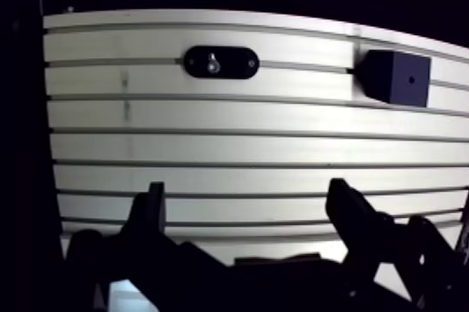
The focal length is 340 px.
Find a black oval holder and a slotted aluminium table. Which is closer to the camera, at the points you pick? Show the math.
Black oval holder: pixel (235, 63), depth: about 44.8 cm
Slotted aluminium table: pixel (257, 148), depth: about 49.6 cm
Comparison: 44.8 < 49.6
Closer: black oval holder
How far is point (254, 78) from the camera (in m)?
0.466
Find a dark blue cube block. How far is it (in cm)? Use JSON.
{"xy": [398, 76], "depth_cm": 39.2}
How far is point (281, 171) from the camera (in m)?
0.506
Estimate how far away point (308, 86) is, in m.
0.468
